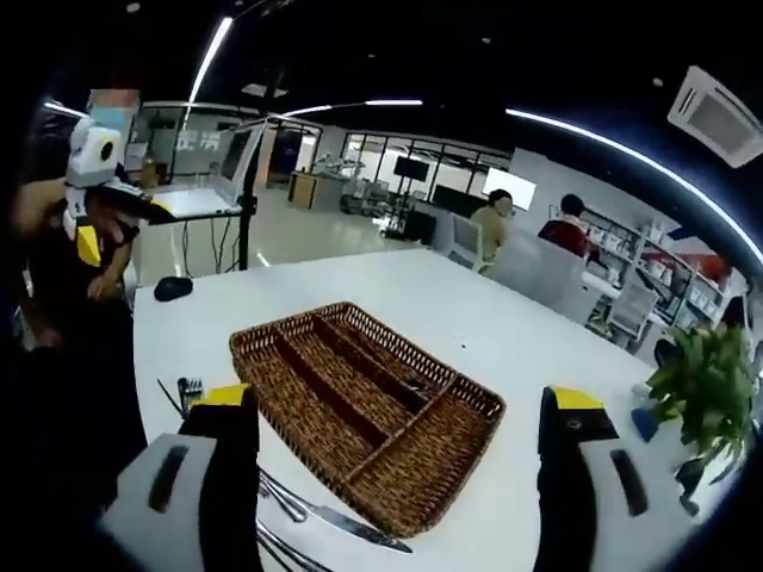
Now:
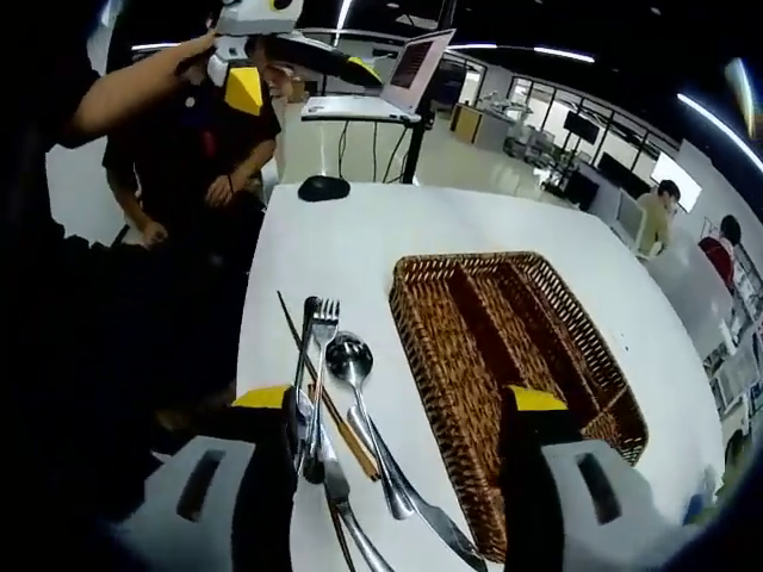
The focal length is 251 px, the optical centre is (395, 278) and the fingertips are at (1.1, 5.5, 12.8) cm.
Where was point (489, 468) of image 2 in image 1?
[347, 467]
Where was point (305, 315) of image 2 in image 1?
[180, 392]
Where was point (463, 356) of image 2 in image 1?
[298, 395]
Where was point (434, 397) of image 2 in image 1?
[280, 427]
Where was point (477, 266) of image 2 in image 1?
[295, 326]
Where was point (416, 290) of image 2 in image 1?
[252, 356]
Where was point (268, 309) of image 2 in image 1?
[153, 392]
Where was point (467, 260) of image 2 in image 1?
[284, 323]
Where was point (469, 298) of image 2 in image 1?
[291, 352]
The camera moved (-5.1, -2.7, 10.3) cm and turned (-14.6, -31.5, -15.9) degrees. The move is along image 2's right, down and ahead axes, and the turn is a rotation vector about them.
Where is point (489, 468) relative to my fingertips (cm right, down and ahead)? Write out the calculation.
In image 1: (347, 467)
Lens distortion: too large to triangulate
Estimated depth ≈ 17.0 cm
Right of the camera ≈ 8.7 cm
Down from the camera ≈ 17.7 cm
From the fingertips = (right, down, depth) - fingertips = (8.7, 17.7, 17.0) - (1.1, 5.5, 12.8) = (7.6, 12.2, 4.2) cm
Would the fingertips close on that exact spot? no
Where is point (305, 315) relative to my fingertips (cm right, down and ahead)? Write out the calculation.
In image 1: (180, 392)
Lens distortion: too large to triangulate
Estimated depth ≈ 26.7 cm
Right of the camera ≈ -10.1 cm
Down from the camera ≈ 4.2 cm
From the fingertips = (right, down, depth) - fingertips = (-10.1, 4.2, 26.7) - (1.1, 5.5, 12.8) = (-11.2, -1.3, 13.9) cm
Would the fingertips close on that exact spot? no
